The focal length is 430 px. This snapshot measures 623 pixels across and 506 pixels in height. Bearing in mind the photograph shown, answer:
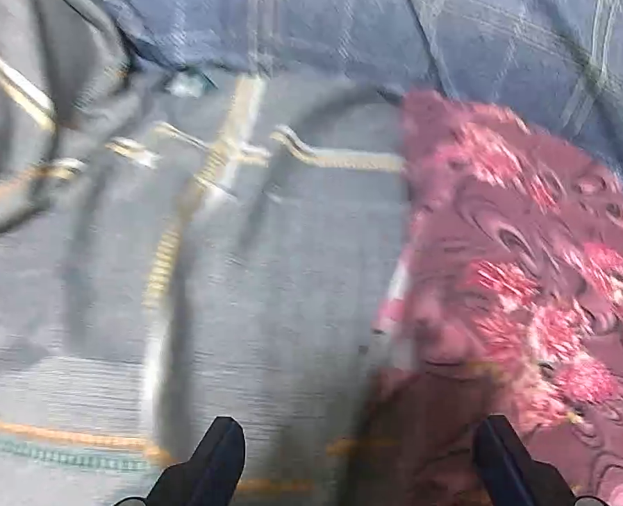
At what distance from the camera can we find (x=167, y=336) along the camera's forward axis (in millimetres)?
164

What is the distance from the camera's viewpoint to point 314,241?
8.11 inches

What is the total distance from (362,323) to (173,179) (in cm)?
13.6

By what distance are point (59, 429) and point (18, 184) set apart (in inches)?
6.47

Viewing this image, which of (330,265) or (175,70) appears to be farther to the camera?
(175,70)

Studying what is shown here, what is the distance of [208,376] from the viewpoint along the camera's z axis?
6.02 inches

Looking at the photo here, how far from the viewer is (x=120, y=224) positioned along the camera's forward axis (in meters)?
0.21

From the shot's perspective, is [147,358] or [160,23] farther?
[160,23]

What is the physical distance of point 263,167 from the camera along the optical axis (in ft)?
0.79

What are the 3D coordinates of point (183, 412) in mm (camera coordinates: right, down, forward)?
(-48, 56, 143)

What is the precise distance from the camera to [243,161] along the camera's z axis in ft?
0.80

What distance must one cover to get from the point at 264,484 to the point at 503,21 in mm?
344

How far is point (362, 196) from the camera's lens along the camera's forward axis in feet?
0.77

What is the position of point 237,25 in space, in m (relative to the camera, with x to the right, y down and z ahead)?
(-0.066, -0.190, 0.316)

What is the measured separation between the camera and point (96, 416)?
0.471 feet

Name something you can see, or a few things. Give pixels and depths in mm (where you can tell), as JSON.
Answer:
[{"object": "grey bed sheet", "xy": [55, 302], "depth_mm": 179}, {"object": "pink floral cloth", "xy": [576, 302]}]

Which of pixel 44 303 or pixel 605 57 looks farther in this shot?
pixel 605 57

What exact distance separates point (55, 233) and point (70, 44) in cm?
18.7
